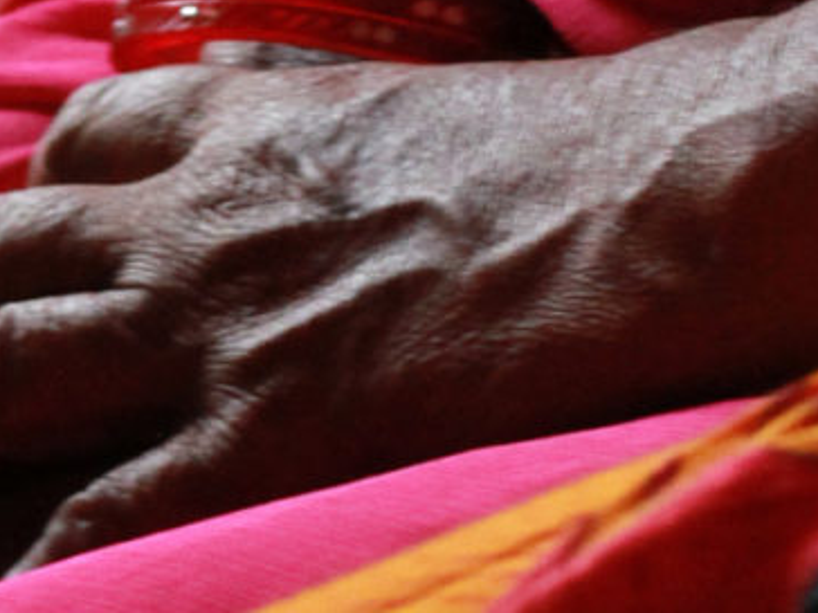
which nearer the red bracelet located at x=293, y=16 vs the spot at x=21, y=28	The red bracelet located at x=293, y=16
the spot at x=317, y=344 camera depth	11.3 in
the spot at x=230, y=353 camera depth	11.4 in
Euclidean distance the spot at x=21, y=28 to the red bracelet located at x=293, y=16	3.0 in
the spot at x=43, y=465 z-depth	11.7 in
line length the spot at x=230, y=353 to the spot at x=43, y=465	1.3 in
